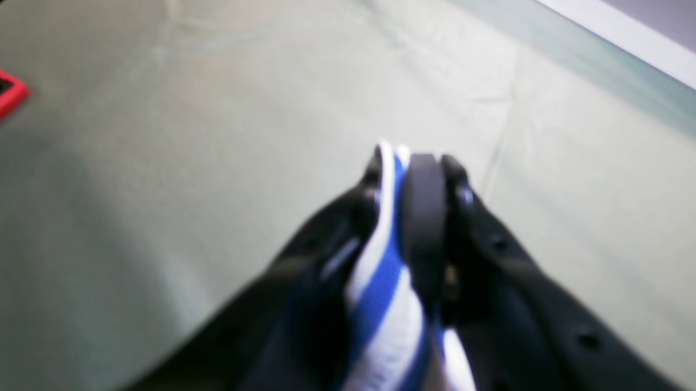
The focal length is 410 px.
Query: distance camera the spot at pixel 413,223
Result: Somewhere near 0.101 metres.
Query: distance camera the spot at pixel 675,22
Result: Somewhere near 0.397 metres.
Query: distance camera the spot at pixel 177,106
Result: Somewhere near 0.274 metres.
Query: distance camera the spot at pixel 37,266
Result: Somewhere near 0.220 metres.
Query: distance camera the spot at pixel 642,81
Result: Somewhere near 0.374 metres.
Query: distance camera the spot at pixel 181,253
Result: Somewhere near 0.232 metres.
